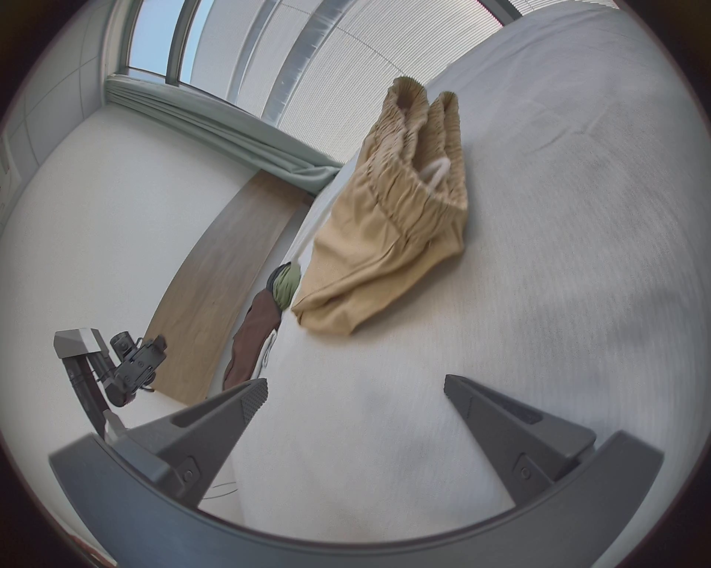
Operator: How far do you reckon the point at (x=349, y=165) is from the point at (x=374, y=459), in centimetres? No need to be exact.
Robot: Approximately 101 cm.
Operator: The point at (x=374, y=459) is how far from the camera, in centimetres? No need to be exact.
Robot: Approximately 8 cm.
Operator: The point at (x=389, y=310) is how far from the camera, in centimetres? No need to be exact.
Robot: Approximately 14 cm.
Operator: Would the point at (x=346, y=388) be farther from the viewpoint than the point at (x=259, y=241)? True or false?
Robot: False.
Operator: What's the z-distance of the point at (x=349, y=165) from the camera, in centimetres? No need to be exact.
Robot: Approximately 84 cm.
